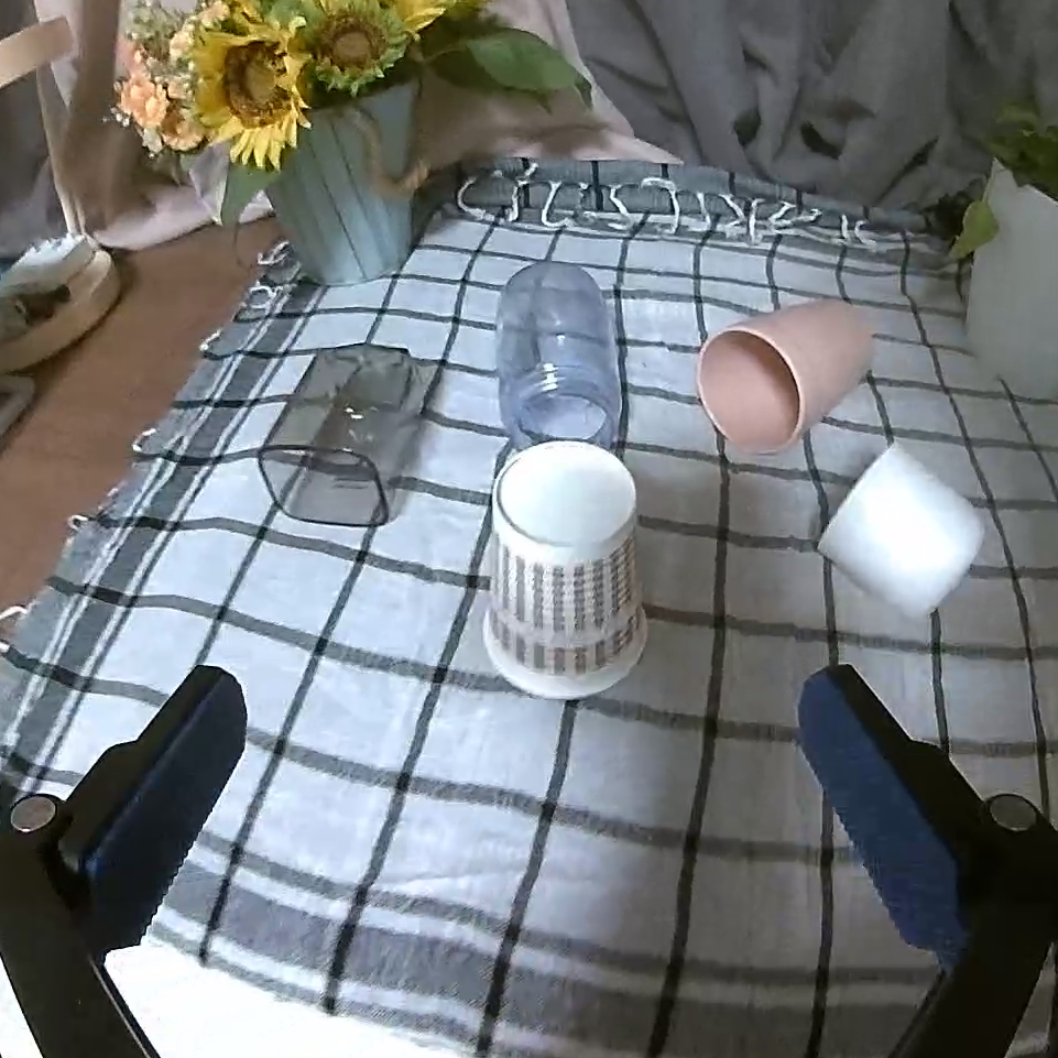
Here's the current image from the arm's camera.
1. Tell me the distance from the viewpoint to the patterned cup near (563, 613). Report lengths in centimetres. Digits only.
24
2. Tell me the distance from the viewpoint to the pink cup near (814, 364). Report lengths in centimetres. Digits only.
33
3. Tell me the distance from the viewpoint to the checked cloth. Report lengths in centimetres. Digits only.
22
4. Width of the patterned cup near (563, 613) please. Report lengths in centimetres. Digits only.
5
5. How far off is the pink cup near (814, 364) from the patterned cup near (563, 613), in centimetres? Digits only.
20
